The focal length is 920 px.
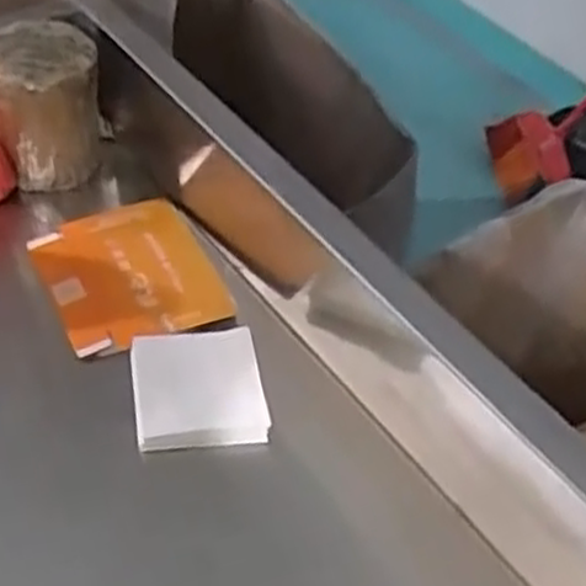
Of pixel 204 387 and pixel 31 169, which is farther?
pixel 31 169

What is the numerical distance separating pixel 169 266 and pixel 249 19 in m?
0.793

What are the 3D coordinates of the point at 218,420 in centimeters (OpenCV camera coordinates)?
(-5.2, 8.8, 62.9)

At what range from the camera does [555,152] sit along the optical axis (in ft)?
7.281

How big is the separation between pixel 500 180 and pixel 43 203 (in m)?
1.599

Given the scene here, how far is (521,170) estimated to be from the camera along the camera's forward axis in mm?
2249

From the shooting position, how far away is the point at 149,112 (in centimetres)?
84.7

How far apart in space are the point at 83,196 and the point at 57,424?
0.831 feet

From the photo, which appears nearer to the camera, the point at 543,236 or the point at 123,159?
the point at 123,159

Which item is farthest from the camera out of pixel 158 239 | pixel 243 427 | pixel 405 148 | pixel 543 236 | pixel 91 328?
pixel 405 148

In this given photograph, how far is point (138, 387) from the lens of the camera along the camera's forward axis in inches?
25.59

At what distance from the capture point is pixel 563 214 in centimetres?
101.4

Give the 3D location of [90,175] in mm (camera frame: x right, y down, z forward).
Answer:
(-182, -105, 822)

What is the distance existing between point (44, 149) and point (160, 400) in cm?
26.9

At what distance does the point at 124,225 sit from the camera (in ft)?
2.527

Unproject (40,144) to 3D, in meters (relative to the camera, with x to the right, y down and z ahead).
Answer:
(-0.214, -0.125, 0.773)

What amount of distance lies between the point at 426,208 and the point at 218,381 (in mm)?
1635

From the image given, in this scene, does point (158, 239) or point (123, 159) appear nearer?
point (158, 239)

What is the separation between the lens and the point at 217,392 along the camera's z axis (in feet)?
2.115

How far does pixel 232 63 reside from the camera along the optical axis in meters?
1.433

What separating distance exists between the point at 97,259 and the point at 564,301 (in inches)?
21.64

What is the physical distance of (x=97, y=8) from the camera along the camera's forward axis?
32.46 inches

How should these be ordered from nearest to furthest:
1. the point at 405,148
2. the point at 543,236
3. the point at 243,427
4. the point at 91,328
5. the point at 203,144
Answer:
the point at 243,427 → the point at 91,328 → the point at 203,144 → the point at 543,236 → the point at 405,148
